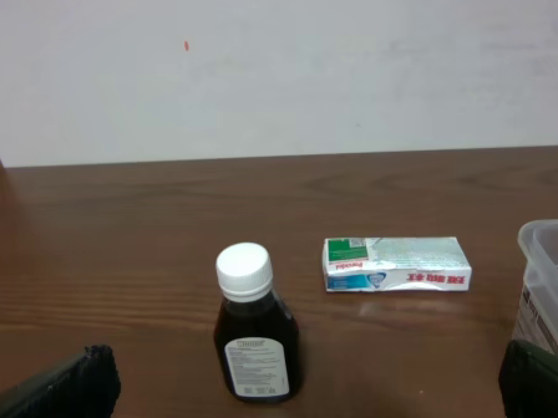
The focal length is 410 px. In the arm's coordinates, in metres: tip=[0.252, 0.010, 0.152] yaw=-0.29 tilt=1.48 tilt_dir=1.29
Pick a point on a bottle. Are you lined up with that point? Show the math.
Bottle: at (255, 332)
Where the gripper would land if lowered vertically: below the image
Offset right in the image ~ -0.030 m
Offset up in the image ~ 0.102 m
Image right, in the arm's axes = (cos(yaw), sin(yaw)) = (cos(-0.29), sin(-0.29)) = (0.958, -0.286)
Image up, in the arm's axes = (-sin(yaw), cos(yaw)) = (0.286, 0.958)
Move = offset right * image right + offset up * image up = -0.030 * (0.958, -0.286) + 0.102 * (0.286, 0.958) = (0.000, 0.106) m
New position = tip + move = (0.252, 0.010) + (0.000, 0.106) = (0.252, 0.116) m
Distance to move = sqrt(0.000**2 + 0.106**2) = 0.106 m
Lined up (within 0.02 m)? 0.106 >= 0.02, so no
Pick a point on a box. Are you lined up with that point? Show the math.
Box: at (373, 264)
Where the gripper would land if lowered vertically: below the image
Offset right in the image ~ 0.053 m
Offset up in the image ~ 0.204 m
Image right, in the arm's axes = (cos(yaw), sin(yaw)) = (cos(-0.29), sin(-0.29)) = (0.958, -0.286)
Image up, in the arm's axes = (-sin(yaw), cos(yaw)) = (0.286, 0.958)
Move = offset right * image right + offset up * image up = 0.053 * (0.958, -0.286) + 0.204 * (0.286, 0.958) = (0.109, 0.180) m
New position = tip + move = (0.252, 0.010) + (0.109, 0.180) = (0.361, 0.190) m
Distance to move = sqrt(0.109**2 + 0.180**2) = 0.210 m
Lined up (within 0.02 m)? 0.210 >= 0.02, so no
